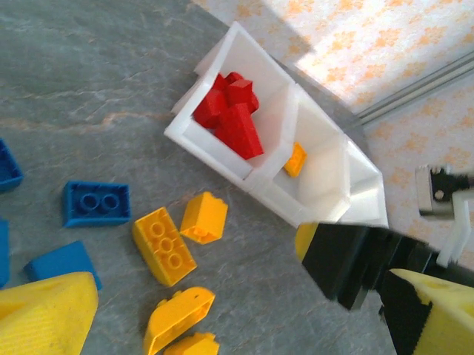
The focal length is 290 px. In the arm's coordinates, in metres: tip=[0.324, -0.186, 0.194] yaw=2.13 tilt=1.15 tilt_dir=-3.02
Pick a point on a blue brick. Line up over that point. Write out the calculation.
Blue brick: at (96, 203)
Spot straight below the gripper: (70, 317)
Error right in the image ≈ -0.007 m, after correcting for the viewing angle (in raw pixels, the point is right of the landing spot)
Error up in the image ≈ 0.081 m
Image right, in the arm's axes = (cos(yaw), sin(yaw)) = (cos(2.13), sin(2.13)) = (-0.531, 0.848)
Image up, in the arm's axes = (-sin(yaw), cos(yaw)) = (-0.848, -0.531)
Move = error right × image right + error up × image up = -0.007 × (-0.531, 0.848) + 0.081 × (-0.848, -0.531) = (-0.065, -0.049) m
Target = tip + move = (0.324, -0.186) + (-0.065, -0.049) = (0.259, -0.235) m
Distance to move = √((-0.065)² + (-0.049)²) = 0.081 m
Lined up before moving (within 0.02 m)? 0.081 ≥ 0.02, so no
